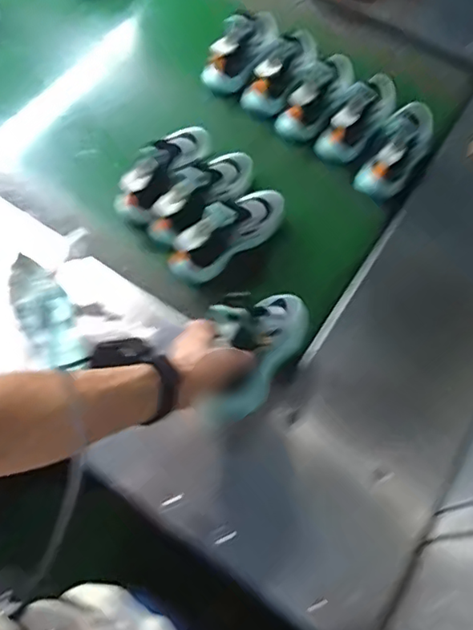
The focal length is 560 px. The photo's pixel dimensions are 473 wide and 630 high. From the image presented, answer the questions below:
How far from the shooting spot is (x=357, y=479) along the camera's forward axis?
0.761m

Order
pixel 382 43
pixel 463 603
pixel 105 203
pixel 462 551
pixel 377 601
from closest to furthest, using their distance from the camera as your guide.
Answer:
1. pixel 463 603
2. pixel 462 551
3. pixel 377 601
4. pixel 105 203
5. pixel 382 43

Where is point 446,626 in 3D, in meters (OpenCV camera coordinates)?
(0.196, 0.291, 0.544)

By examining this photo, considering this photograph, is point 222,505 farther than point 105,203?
No

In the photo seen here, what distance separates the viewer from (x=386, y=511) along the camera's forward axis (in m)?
0.743

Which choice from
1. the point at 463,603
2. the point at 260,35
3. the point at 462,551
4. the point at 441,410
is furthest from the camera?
the point at 260,35

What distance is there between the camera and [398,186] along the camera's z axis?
0.983 meters

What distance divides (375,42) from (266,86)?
313 mm

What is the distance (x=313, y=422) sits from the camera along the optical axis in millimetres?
790

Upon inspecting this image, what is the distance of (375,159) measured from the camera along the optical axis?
36.44 inches

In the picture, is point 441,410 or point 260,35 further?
point 260,35

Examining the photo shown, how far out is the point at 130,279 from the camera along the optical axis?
873 mm

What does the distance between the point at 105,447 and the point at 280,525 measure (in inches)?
9.73

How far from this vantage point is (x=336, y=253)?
0.955 m

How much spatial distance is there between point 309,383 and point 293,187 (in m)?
0.410

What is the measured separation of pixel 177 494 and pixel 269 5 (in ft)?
3.377

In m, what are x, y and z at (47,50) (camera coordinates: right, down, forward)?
(-0.419, -0.586, 1.218)

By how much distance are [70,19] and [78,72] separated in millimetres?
371

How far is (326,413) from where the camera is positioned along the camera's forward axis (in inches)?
31.47

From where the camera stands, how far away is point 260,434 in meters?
0.775

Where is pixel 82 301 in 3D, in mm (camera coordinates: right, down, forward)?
(-235, -20, 849)

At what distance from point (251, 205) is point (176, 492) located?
1.482ft

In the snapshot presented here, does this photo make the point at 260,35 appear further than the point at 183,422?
Yes
